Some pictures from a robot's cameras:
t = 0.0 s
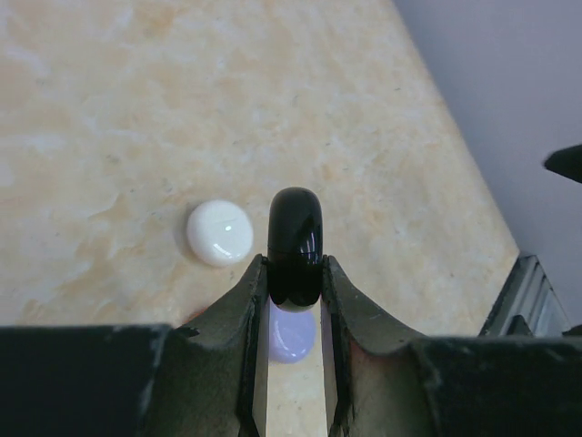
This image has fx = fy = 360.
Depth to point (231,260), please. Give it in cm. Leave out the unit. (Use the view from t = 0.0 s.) 24.9
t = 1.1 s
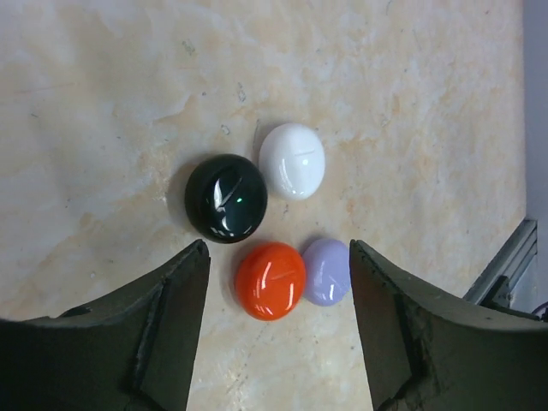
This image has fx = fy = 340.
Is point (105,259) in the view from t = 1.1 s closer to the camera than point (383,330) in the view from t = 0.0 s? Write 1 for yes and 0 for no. 0
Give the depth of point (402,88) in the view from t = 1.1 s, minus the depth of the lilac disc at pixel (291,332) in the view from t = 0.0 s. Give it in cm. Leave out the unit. 5.9
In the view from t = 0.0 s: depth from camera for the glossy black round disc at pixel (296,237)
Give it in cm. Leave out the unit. 12.3
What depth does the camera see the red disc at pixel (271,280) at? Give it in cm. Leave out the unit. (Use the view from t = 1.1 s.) 19.6
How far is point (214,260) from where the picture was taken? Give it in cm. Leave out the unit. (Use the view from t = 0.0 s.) 24.5
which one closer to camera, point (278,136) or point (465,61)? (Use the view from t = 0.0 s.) point (278,136)
